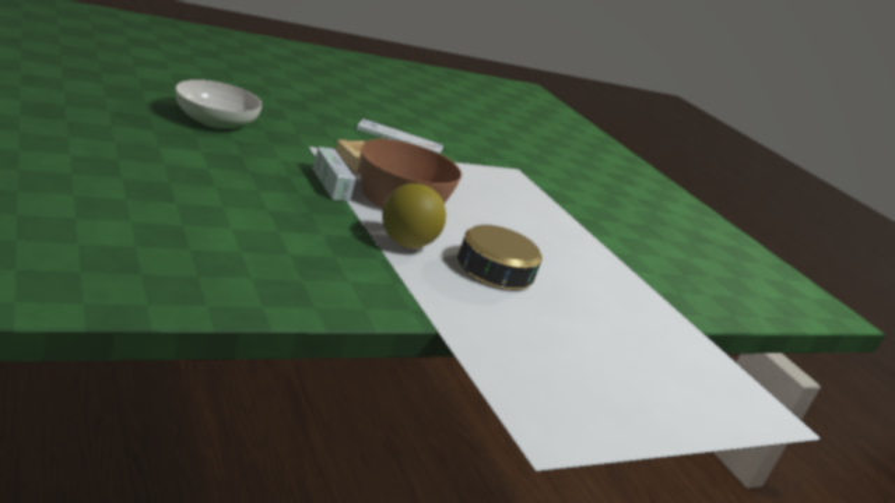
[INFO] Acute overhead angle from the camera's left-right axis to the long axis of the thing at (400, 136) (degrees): 10
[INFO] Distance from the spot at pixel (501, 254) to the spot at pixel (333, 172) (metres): 0.220
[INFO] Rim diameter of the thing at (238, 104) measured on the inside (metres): 0.099
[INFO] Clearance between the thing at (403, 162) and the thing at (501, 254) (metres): 0.066
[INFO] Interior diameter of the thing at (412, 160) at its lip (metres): 0.118
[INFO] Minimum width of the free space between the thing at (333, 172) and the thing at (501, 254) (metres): 0.141
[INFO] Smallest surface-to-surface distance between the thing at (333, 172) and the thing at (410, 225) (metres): 0.066
